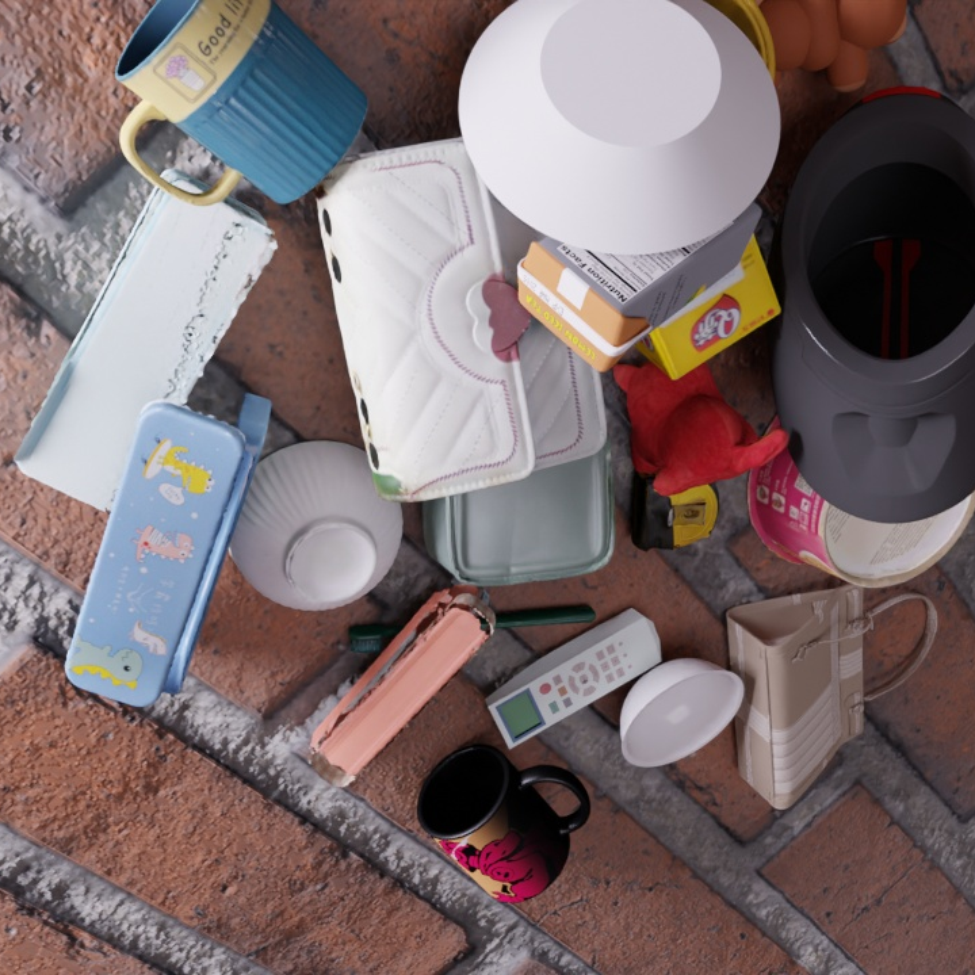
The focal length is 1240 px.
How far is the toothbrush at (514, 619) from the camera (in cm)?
91.3
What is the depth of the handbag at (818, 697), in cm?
105.3
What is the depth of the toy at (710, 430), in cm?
83.4
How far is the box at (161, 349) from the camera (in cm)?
72.3
